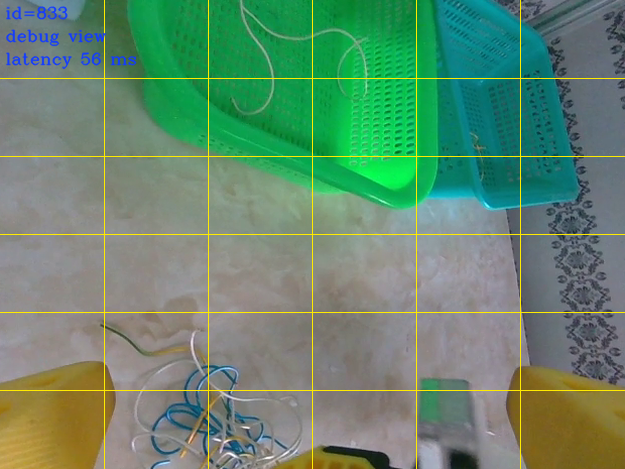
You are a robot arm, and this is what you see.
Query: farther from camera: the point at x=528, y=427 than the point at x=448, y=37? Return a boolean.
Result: False
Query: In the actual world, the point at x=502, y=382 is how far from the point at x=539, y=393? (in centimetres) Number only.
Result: 56.8
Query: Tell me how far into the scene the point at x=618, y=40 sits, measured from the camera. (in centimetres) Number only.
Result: 64.1
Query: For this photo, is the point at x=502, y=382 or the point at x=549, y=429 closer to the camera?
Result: point at x=549, y=429
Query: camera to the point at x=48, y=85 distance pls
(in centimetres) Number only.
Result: 24.7
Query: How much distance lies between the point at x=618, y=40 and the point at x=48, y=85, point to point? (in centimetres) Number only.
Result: 79.6
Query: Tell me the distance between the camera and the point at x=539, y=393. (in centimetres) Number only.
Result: 8.3
